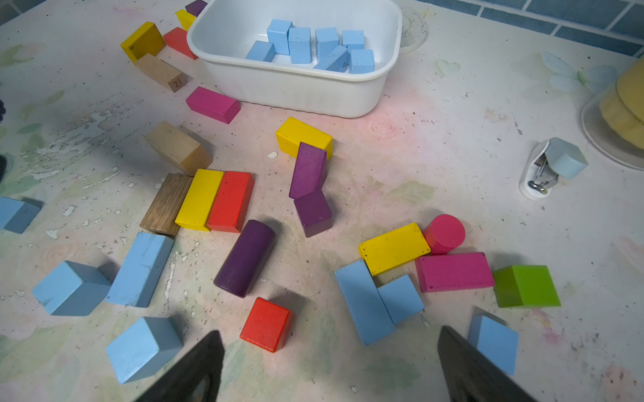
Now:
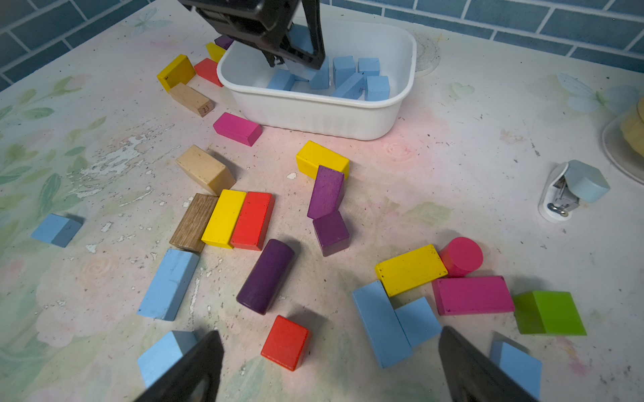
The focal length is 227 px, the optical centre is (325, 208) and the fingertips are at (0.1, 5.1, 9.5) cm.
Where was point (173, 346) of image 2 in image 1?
[145, 332]
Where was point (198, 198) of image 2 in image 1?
[170, 179]
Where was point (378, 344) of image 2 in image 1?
[361, 322]
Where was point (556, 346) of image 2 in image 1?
[532, 318]
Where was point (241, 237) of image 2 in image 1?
[219, 219]
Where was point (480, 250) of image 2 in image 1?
[463, 227]
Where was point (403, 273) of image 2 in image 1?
[386, 252]
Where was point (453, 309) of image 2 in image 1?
[435, 285]
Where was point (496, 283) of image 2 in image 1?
[477, 260]
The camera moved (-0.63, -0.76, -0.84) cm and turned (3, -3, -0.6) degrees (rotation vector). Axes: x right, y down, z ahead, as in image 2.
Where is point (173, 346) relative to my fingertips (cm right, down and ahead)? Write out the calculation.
Same point in image 1: (145, 332)
Lens distortion: small
Without the rotation = (145, 332) rotated by (-3, 3, 0.6) degrees = (157, 341)
Parallax in x = 157 - 173 = -16 px
Pixels from centre = 157 - 325 = -168 px
Depth = (focal length * move right - pixels from centre * move ahead) / parallax = (227 * (-0.63) - (-168) * (-0.84)) / (-16) = (-143.01 - 141.12) / (-16) = -284.13 / (-16) = 17.8 cm
Right of the camera: about -12.0 cm
Down from the camera: about 10.1 cm
From the fingertips = (right, down, depth) - fingertips = (-12.0, 10.1, 17.8) - (0.1, 5.1, 9.5) = (-12.1, 5.0, 8.3) cm
If I closed now, would that point be between the fingertips? no
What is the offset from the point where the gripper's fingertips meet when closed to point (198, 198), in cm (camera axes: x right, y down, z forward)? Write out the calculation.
Same point in image 1: (170, 179)
Lens distortion: small
Without the rotation = (170, 179) rotated by (-3, 3, 0.6) degrees = (188, 190)
Parallax in x = 188 - 198 = -10 px
Pixels from centre = 188 - 325 = -137 px
Depth = (focal length * move right - pixels from centre * move ahead) / parallax = (227 * (-0.63) - (-137) * (-0.84)) / (-10) = (-143.01 - 115.08) / (-10) = -258.09 / (-10) = 25.8 cm
Right of the camera: about -14.5 cm
Down from the camera: about -1.0 cm
From the fingertips = (right, down, depth) - fingertips = (-14.5, -1.0, 25.8) - (0.1, 5.1, 9.5) = (-14.6, -6.1, 16.3) cm
If I closed now, would that point be between the fingertips? no
